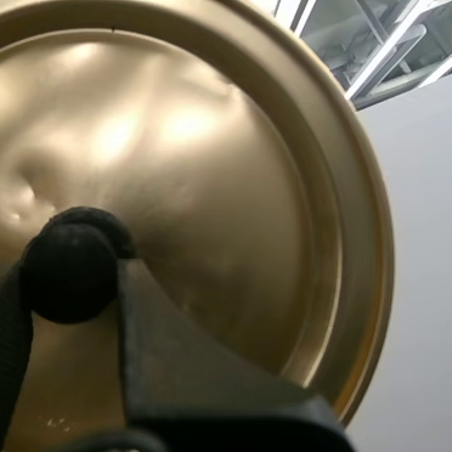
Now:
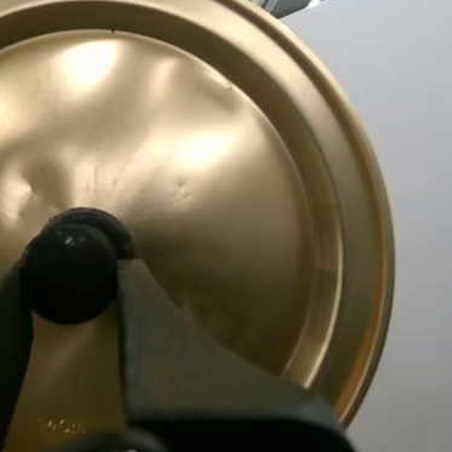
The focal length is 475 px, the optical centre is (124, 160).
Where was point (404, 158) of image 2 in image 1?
[448, 263]
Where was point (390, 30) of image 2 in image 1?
[424, 138]
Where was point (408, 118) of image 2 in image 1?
[450, 223]
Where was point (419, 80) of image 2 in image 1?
out of view
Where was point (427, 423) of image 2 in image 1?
out of view
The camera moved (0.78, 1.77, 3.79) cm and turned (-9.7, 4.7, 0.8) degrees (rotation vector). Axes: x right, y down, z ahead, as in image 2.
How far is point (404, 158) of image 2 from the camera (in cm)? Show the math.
Same point in image 1: (448, 263)
Lens distortion: too large to triangulate
Depth: about 45.9 cm
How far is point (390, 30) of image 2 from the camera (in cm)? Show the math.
Same point in image 1: (424, 138)
Lens distortion: too large to triangulate
Depth: about 46.9 cm
